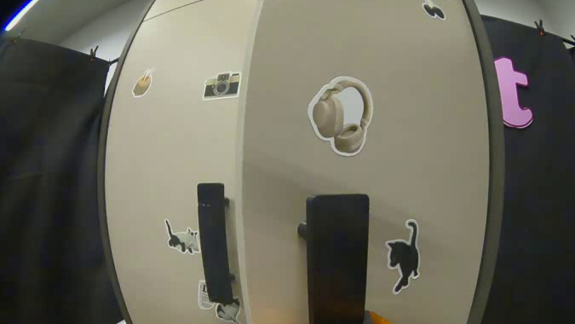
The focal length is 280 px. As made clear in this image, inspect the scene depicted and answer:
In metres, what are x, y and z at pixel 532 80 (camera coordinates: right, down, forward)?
(0.610, -0.295, 0.470)

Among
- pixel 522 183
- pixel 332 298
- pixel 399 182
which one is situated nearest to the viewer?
pixel 332 298

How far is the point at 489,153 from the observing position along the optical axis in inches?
6.34

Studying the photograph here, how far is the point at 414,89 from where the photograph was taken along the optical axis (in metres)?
0.16

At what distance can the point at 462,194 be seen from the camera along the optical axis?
0.15 meters

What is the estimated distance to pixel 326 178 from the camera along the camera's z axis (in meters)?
0.14

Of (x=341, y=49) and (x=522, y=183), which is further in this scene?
(x=522, y=183)

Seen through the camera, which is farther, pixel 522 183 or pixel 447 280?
pixel 522 183

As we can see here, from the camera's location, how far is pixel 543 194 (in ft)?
1.38

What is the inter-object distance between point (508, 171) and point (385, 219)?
492mm

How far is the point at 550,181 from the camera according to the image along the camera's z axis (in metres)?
0.42

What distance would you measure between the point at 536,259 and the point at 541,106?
0.45 meters

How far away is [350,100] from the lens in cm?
15.0

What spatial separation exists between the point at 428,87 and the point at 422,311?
17.4cm

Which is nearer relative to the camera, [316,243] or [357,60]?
[316,243]

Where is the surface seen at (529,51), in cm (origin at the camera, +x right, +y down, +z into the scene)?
(65.2, -42.7, 49.4)

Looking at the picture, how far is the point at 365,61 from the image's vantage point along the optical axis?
0.510 feet

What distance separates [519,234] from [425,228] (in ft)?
1.63

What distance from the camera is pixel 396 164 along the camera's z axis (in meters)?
0.15

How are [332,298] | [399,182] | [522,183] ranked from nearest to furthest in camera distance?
1. [332,298]
2. [399,182]
3. [522,183]

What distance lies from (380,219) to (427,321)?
0.311 ft

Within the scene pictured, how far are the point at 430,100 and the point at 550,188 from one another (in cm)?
59.5

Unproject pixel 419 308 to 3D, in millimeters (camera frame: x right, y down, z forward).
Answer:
(85, 107, 138)
